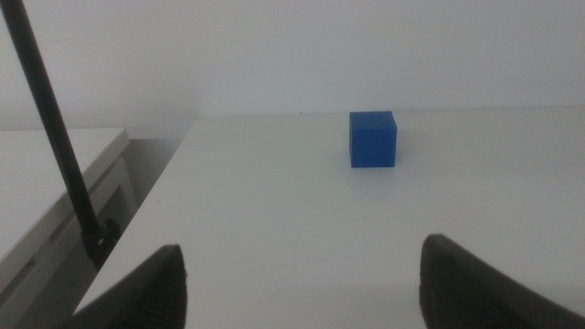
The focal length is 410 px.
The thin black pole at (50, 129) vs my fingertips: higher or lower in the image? In the image, the thin black pole at (50, 129) appears higher than the fingertips.
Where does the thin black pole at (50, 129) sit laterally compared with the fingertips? About 23.8 centimeters left, I think.
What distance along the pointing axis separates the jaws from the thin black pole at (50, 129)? 29.2 centimeters along the approach axis.
